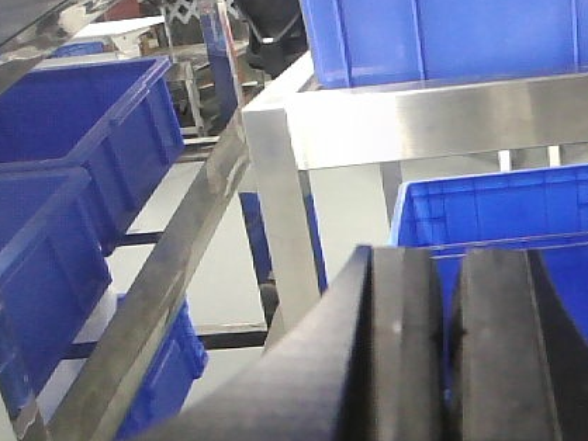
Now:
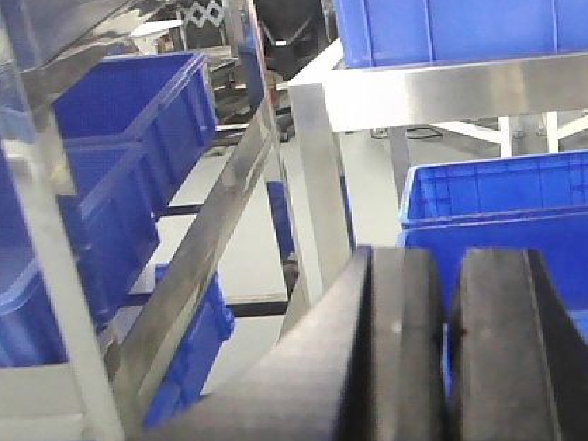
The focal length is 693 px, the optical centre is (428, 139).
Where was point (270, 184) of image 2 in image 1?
[246, 197]
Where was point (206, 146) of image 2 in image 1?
[171, 163]
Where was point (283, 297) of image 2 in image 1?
[261, 326]
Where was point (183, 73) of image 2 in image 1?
[142, 83]
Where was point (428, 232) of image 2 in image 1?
hidden
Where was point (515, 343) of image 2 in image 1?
on the gripper
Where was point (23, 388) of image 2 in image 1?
out of view
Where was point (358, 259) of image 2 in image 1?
on the gripper
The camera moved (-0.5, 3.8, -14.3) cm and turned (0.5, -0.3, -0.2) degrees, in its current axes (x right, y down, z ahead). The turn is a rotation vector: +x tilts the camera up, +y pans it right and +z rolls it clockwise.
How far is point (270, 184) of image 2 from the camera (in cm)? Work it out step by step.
Same point in image 1: (246, 197)
Lens distortion: small
Without the rotation = (246, 197) rotated by (-0.5, 0.3, 0.2) degrees = (250, 202)
Parallax in x = 250 − 270 = -20 px
Pixels from centre = 250 − 428 = -178 px
Depth = (focal length × move right − pixels from centre × move ahead) ÷ parallax = (693 × (-0.5) − (-178) × (-14.3)) ÷ (-20) = (-346.5 − 2545.4) ÷ (-20) = -2891.9 ÷ (-20) = 144.6 cm
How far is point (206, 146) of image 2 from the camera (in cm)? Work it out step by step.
Same point in image 1: (171, 163)
Lens distortion: small
Without the rotation = (171, 163) rotated by (-0.5, 0.3, 0.2) degrees = (175, 168)
Parallax in x = 175 − 206 = -31 px
Pixels from centre = 175 − 428 = -253 px
Depth = (focal length × move right − pixels from centre × move ahead) ÷ parallax = (693 × (-0.5) − (-253) × (-14.3)) ÷ (-31) = (-346.5 − 3617.9) ÷ (-31) = -3964.4 ÷ (-31) = 127.9 cm
